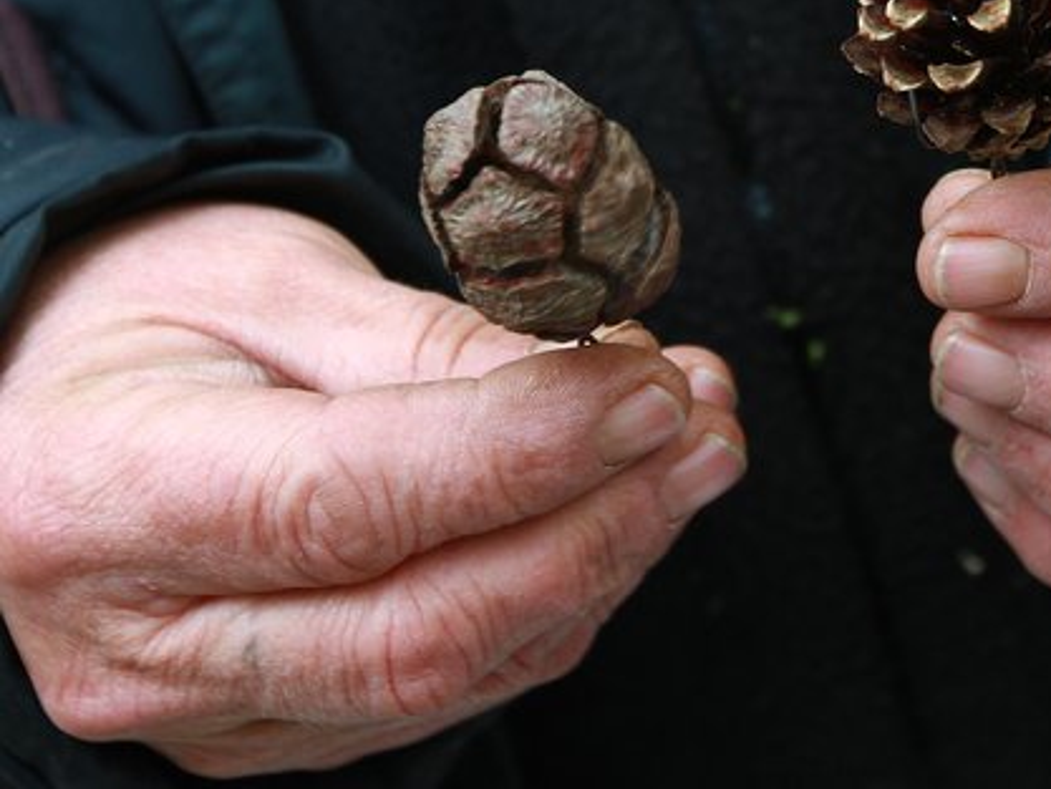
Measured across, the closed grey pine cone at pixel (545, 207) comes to 1.2 inches.
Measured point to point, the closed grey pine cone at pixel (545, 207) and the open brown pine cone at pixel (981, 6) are 2.6 inches apart.
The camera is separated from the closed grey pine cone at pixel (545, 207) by 11.3 inches.
